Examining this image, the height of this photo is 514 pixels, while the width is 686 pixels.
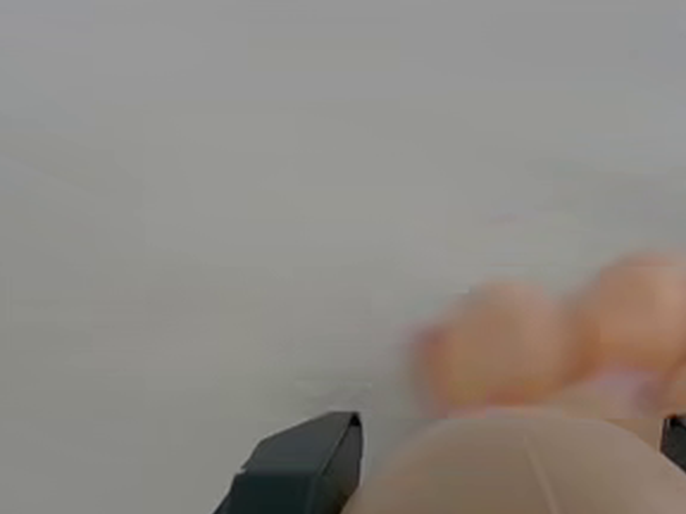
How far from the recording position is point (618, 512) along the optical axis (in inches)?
2.60

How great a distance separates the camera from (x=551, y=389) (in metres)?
0.255

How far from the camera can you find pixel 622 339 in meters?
0.256

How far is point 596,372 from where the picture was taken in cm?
25.6

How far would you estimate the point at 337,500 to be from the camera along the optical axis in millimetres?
80
